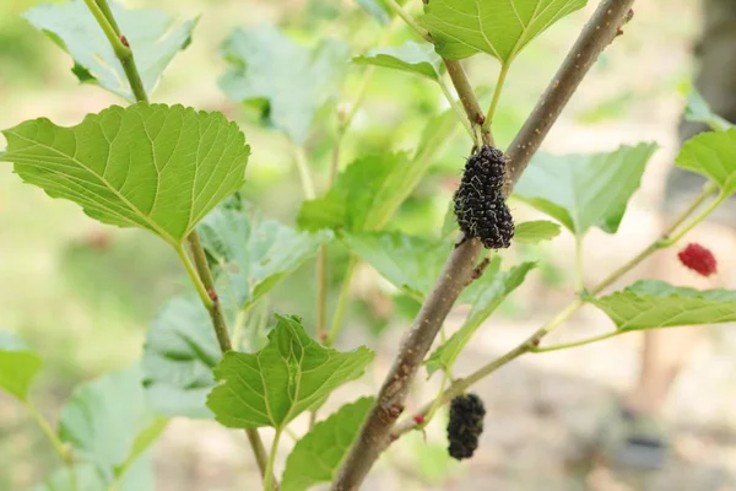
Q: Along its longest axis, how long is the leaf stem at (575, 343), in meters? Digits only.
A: 0.028
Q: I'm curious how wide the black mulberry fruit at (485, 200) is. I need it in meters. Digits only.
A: 0.013
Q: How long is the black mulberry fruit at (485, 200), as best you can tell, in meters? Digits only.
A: 0.026
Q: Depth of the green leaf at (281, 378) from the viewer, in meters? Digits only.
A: 0.327
